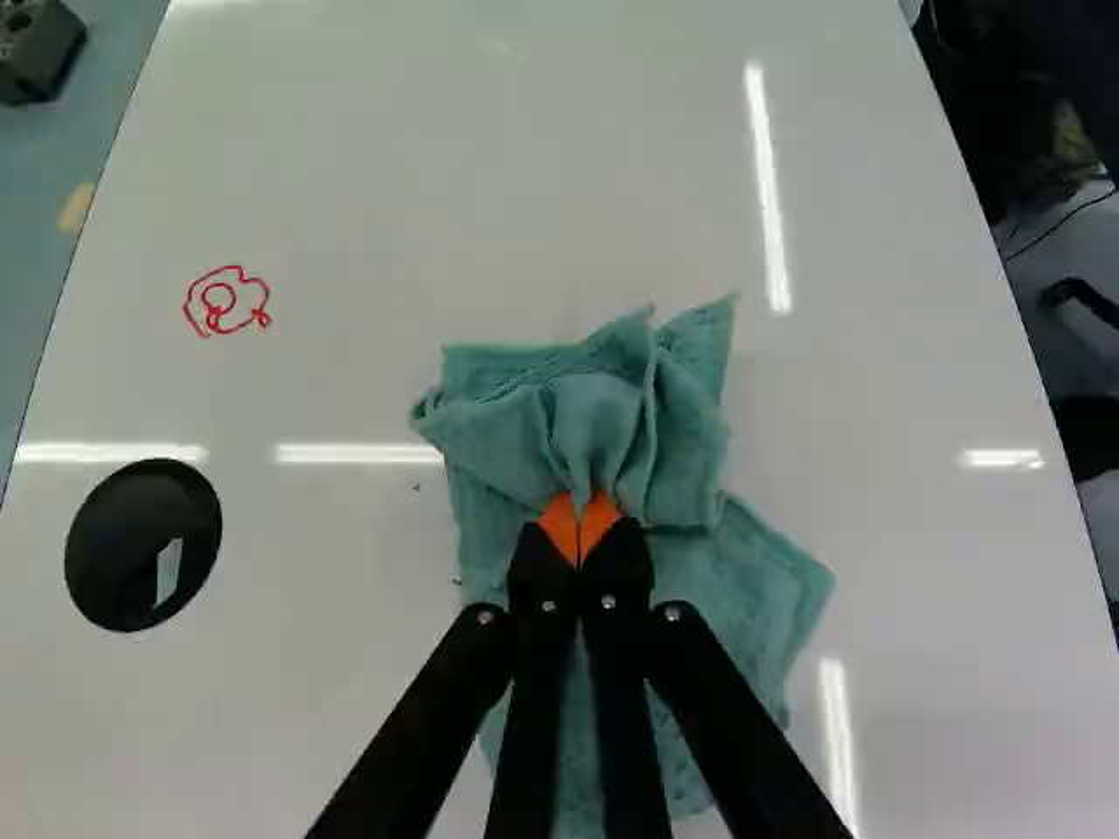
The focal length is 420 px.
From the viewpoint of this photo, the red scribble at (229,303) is 25.1 cm away.
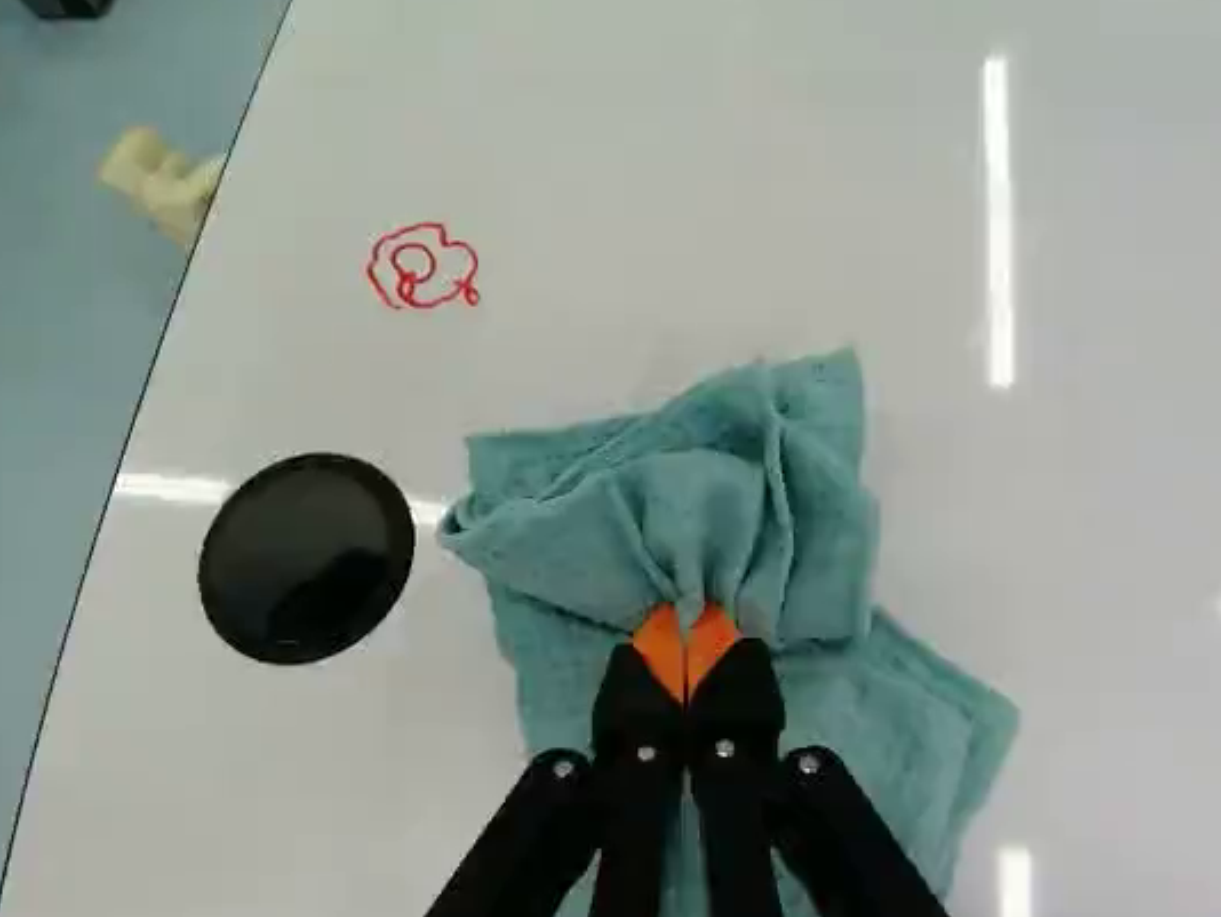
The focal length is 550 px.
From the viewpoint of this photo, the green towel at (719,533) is 16.5 cm away.
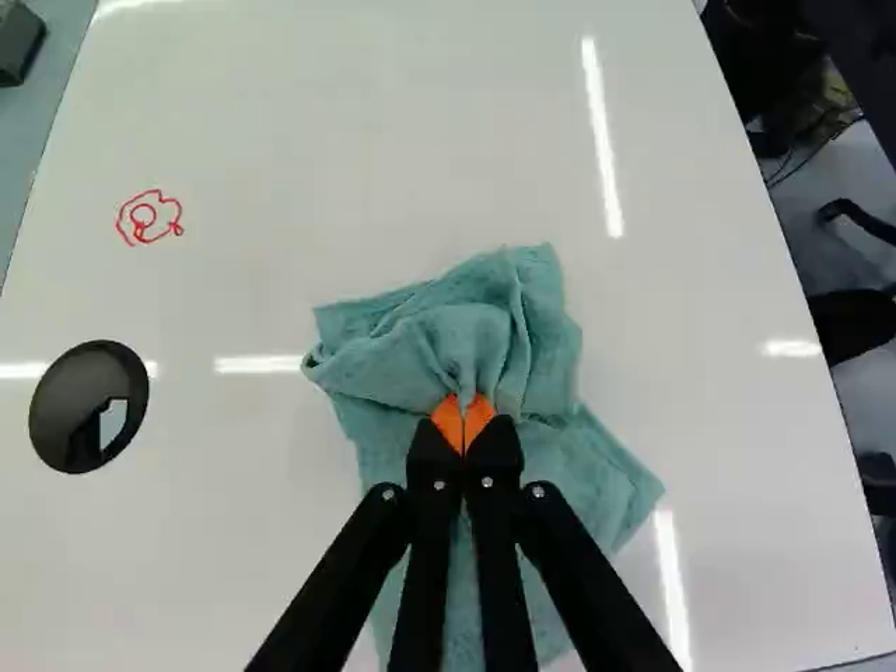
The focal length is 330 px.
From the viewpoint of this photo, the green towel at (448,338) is 16.1 cm away.
